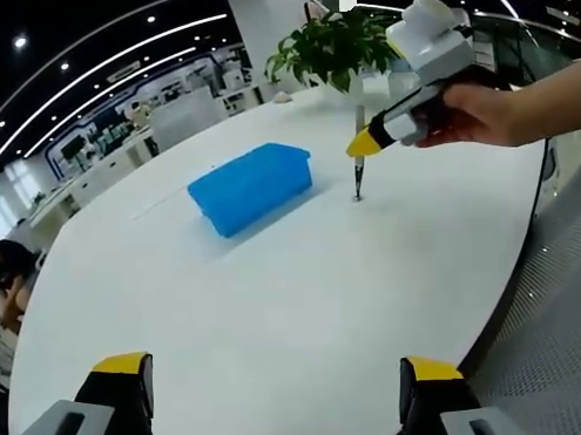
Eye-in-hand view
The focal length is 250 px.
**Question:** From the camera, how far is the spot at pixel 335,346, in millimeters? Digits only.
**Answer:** 177

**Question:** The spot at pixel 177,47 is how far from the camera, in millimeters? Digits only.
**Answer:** 3660

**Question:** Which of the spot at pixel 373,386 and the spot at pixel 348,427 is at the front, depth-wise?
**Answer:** spot at pixel 348,427

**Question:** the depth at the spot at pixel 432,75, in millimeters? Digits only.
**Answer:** 166

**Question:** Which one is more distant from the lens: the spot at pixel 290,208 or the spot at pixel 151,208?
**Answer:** spot at pixel 151,208

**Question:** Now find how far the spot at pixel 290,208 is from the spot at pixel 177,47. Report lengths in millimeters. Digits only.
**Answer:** 5225

